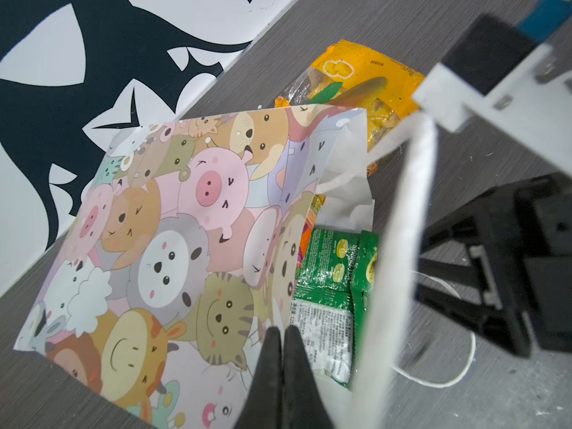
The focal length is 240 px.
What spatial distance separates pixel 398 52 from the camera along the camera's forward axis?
33.5 centimetres

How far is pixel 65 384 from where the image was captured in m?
0.304

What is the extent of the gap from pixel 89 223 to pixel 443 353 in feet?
1.152

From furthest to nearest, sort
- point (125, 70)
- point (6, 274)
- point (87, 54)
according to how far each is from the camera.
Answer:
point (6, 274) → point (125, 70) → point (87, 54)

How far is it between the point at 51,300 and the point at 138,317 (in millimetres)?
107

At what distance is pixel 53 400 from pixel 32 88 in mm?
364

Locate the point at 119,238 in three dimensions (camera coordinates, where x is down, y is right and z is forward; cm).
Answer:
(1.9, -14.2, 20.2)

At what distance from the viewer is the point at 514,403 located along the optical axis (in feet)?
0.683

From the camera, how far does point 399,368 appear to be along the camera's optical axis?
232mm

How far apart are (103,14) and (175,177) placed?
0.269 meters

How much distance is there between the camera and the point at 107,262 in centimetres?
19.9

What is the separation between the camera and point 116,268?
0.632 ft

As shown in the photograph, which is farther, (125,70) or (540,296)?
(125,70)

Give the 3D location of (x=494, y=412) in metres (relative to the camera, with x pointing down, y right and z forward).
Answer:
(0.153, 0.172, 0.209)

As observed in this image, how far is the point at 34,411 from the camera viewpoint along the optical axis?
30.3 cm

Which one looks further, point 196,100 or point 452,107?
point 196,100

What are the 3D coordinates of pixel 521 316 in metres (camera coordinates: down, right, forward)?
(0.042, 0.104, 0.111)

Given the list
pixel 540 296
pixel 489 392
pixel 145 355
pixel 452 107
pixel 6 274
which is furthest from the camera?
pixel 6 274

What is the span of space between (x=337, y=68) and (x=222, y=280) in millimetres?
258

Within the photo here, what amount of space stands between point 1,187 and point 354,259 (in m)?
0.476

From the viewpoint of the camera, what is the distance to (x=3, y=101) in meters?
0.276

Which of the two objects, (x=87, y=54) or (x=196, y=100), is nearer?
(x=87, y=54)

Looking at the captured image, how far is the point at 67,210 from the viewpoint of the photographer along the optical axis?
0.396 meters
